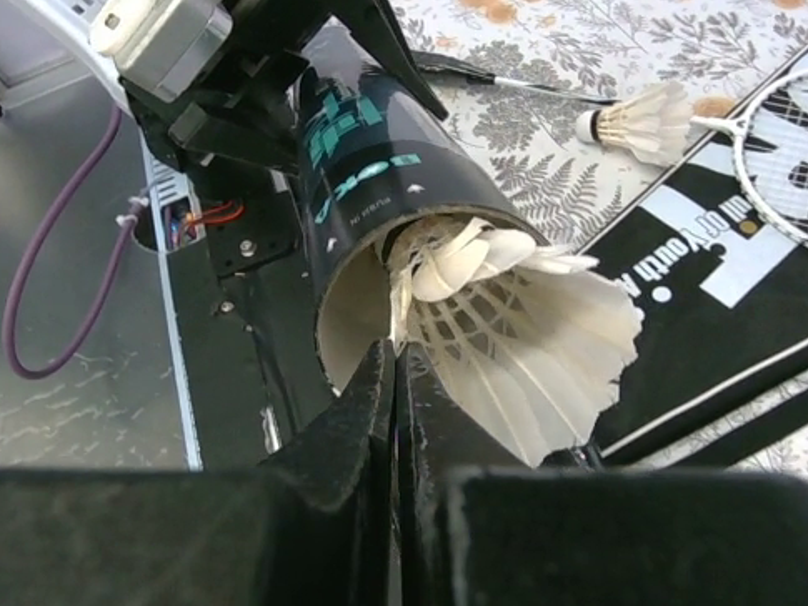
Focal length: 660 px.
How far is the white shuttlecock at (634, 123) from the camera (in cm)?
51.8
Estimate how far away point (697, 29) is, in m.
0.595
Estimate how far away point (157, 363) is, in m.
0.521
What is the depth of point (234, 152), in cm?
32.7
